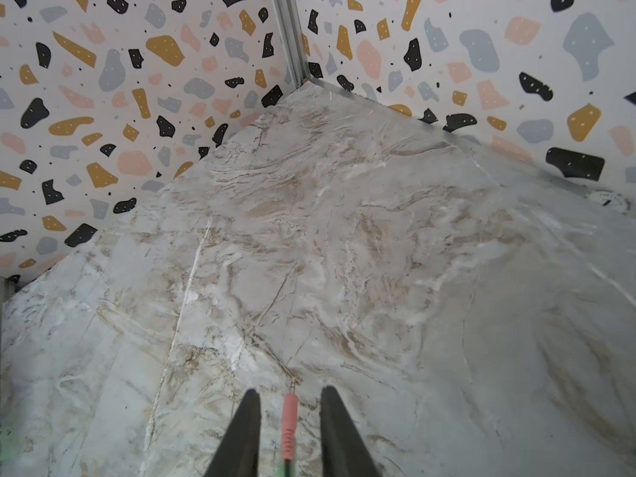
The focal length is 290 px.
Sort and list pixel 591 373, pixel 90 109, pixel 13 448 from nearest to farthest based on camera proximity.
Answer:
pixel 591 373 < pixel 13 448 < pixel 90 109

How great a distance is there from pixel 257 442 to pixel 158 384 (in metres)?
0.316

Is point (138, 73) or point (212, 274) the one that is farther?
point (138, 73)

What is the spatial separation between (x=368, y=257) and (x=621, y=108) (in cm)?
29.0

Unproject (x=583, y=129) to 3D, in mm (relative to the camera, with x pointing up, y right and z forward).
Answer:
(116, 299, 359)

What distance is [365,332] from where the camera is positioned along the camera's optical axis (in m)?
0.316

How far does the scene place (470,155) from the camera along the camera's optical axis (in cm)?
42.8

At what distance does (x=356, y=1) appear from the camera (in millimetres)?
468

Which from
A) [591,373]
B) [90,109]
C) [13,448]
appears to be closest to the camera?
[591,373]

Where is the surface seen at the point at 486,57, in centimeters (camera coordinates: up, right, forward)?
(21.4, 21.0, 38.6)

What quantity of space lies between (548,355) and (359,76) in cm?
50.0

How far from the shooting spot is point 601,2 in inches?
11.41

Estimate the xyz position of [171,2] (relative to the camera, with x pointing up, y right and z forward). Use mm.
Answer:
(373, -249, 462)

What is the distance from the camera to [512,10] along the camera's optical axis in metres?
0.339

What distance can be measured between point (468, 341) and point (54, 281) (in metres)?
0.617

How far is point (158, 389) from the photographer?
31.9cm

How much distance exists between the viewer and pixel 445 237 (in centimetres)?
36.3

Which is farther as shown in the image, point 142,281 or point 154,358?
point 142,281

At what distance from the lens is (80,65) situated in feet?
1.394

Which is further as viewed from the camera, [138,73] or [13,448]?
[138,73]

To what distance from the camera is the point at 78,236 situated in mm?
541

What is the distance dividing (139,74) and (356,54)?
15.45 inches

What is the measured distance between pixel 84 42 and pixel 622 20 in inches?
25.96
